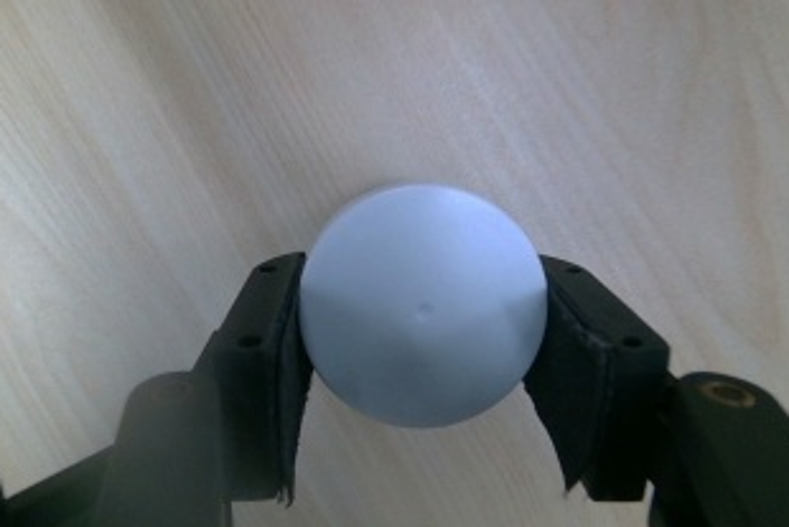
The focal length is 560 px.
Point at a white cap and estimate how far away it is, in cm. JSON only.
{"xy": [423, 278], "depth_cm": 8.1}
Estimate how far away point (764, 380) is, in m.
0.15
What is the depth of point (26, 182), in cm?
14.5
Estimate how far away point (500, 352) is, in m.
0.08
